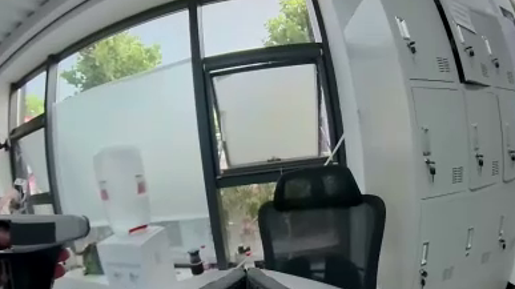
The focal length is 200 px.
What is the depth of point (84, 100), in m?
1.590
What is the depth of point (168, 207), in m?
1.526
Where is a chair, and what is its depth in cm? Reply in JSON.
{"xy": [321, 223], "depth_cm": 76.7}
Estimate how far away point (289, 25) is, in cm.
134.5
